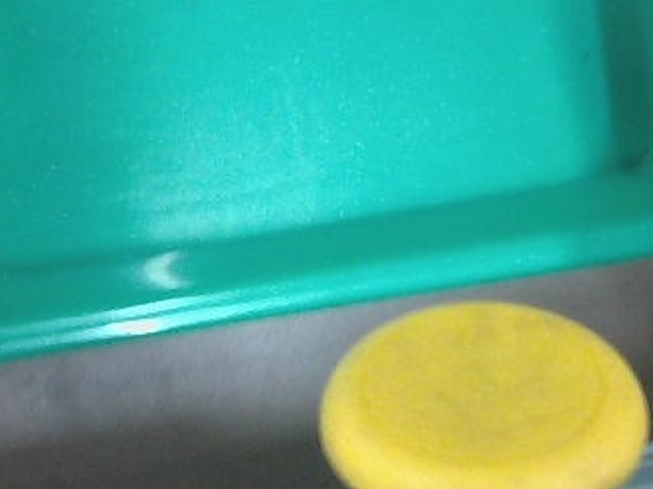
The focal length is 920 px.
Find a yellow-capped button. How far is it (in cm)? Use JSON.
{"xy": [485, 420], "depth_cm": 12.9}
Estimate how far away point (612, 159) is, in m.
0.270
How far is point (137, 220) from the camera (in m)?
0.280
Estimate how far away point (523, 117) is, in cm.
27.0
